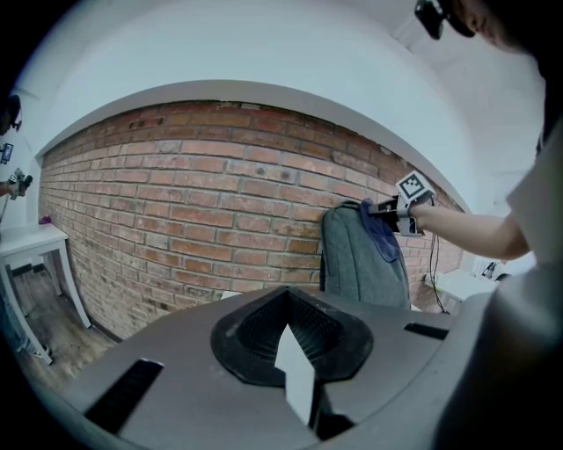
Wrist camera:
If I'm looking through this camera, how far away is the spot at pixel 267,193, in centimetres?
42.5

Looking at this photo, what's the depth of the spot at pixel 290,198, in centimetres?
43.9

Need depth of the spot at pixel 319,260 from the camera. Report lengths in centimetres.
47.9

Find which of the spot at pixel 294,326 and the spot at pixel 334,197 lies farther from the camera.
spot at pixel 334,197

